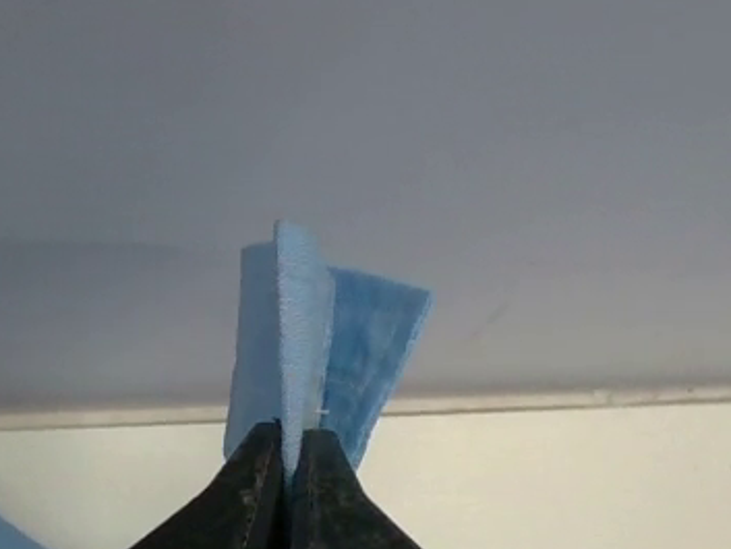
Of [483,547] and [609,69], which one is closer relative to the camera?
[609,69]

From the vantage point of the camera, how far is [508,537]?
1.113ft

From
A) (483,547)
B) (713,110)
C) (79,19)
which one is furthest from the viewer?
(483,547)

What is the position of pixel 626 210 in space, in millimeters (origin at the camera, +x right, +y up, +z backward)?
(79, 19, -254)

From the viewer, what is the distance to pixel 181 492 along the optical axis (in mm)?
293

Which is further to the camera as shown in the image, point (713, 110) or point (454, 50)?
point (713, 110)

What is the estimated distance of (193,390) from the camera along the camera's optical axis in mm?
310

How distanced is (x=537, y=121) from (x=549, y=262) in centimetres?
8.0

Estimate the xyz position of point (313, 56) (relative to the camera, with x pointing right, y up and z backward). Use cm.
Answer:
(-1.1, 4.4, -17.0)

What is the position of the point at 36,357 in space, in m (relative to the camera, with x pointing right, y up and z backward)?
(-0.110, -0.028, -0.263)

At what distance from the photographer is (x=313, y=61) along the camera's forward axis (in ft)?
0.56

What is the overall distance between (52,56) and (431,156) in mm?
94

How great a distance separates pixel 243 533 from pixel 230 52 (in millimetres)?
105

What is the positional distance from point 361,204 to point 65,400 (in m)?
0.15

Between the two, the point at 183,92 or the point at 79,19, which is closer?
the point at 79,19

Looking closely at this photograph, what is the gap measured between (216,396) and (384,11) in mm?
192

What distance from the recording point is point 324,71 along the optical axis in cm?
17.5

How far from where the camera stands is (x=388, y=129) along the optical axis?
0.20 metres

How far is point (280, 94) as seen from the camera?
178 millimetres

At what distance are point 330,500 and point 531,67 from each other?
12.0 centimetres

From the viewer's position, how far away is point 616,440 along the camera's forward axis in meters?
0.39

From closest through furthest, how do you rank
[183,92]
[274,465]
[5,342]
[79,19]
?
[274,465] < [79,19] < [183,92] < [5,342]

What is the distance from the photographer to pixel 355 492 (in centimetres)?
10.6
